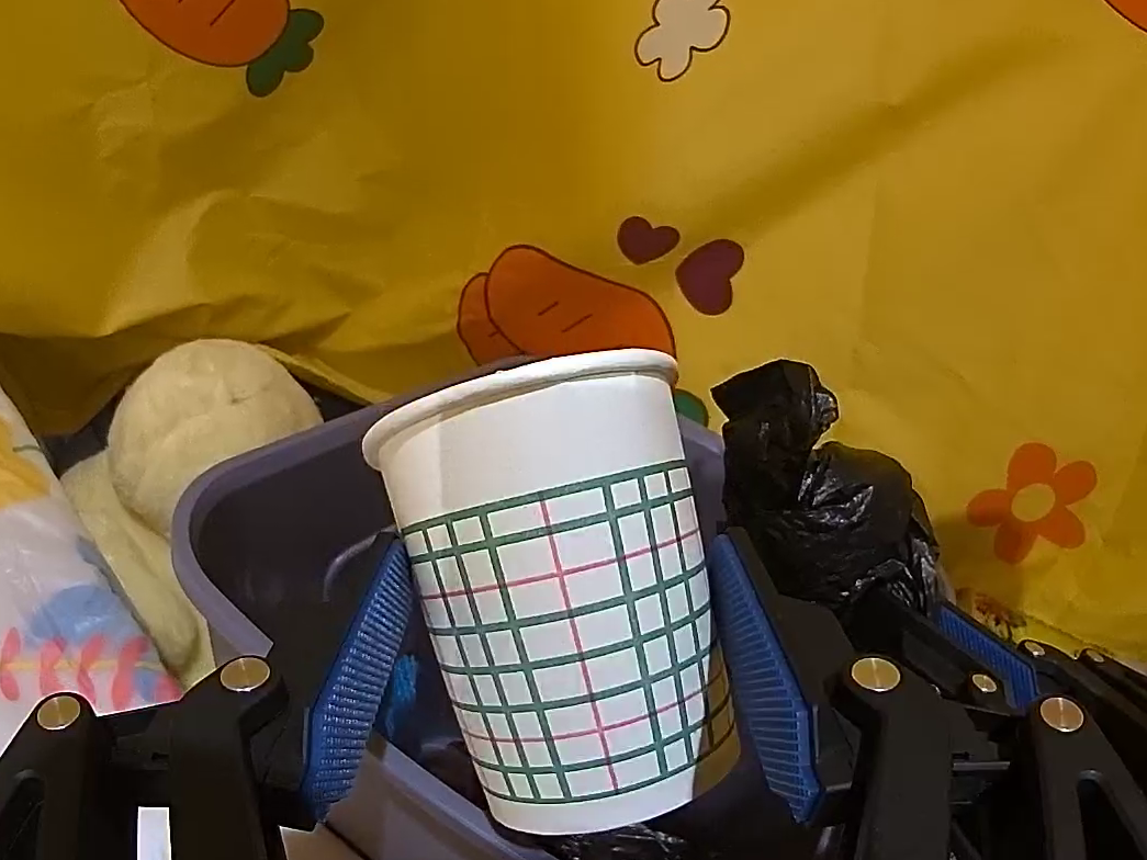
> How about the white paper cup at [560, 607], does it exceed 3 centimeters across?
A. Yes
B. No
A
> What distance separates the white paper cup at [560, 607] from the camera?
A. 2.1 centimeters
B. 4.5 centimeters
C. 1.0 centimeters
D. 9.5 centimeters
D
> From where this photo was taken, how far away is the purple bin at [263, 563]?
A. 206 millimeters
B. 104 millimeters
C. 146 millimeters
A
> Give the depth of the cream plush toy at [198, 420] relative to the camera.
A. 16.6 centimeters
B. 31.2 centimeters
B
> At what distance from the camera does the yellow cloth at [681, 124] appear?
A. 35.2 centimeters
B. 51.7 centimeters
A
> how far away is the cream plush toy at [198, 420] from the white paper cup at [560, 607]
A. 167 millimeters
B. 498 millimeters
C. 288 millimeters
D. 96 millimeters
C
